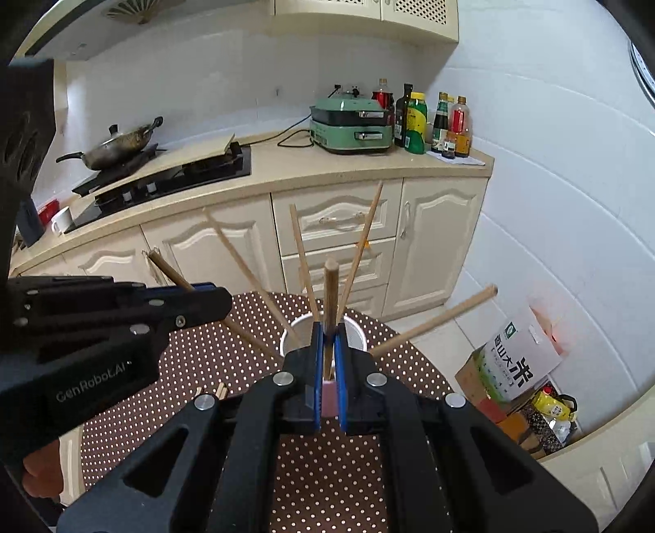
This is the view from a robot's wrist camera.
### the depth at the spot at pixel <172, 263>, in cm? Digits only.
67.3

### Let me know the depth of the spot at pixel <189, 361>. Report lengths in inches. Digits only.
12.2

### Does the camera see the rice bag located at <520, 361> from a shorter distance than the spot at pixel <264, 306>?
no

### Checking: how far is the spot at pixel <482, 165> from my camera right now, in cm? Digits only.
76.1

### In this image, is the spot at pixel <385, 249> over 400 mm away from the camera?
yes

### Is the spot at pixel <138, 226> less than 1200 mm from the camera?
yes

